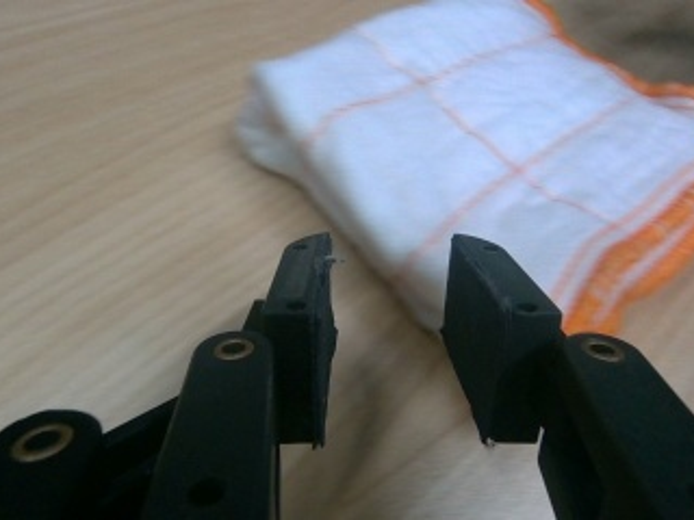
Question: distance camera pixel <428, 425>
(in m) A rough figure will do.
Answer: 0.12 meters

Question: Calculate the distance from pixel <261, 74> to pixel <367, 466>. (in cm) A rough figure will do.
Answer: 12 centimeters

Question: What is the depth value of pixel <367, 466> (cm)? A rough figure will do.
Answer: 11 centimeters

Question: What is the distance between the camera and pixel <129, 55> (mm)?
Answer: 188 millimeters

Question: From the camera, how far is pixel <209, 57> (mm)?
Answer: 193 millimeters

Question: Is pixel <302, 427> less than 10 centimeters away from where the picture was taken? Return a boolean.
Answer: True

